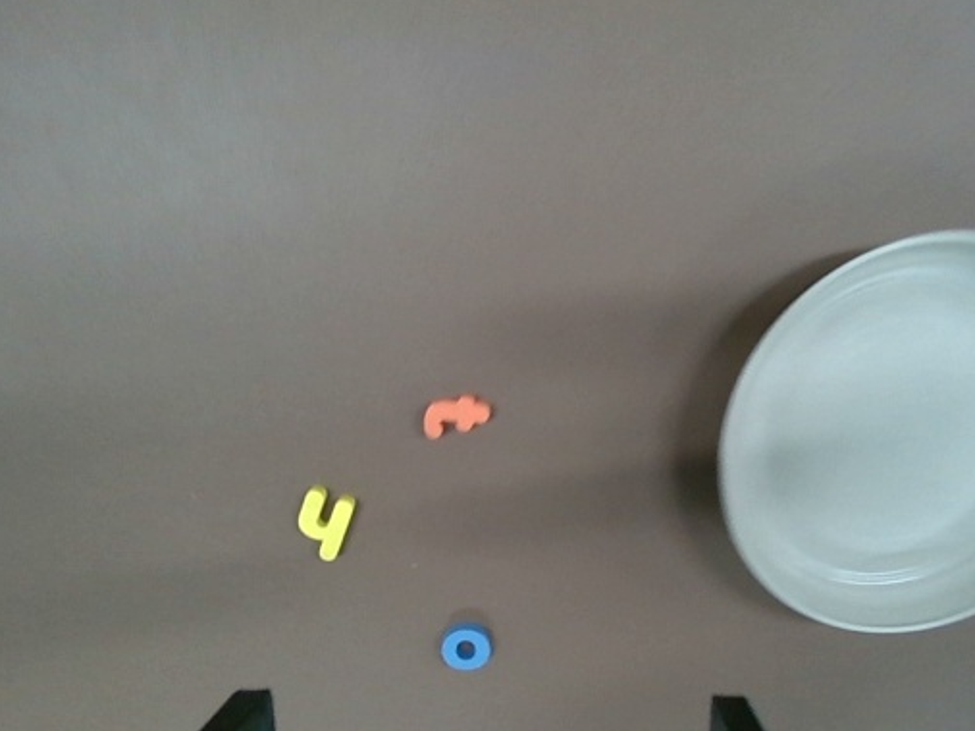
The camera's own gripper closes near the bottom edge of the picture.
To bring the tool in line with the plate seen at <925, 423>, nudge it right.
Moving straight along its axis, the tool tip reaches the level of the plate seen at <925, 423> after 21.0 centimeters.
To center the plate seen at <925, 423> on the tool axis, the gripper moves 20.1 centimeters right and 4.4 centimeters up.
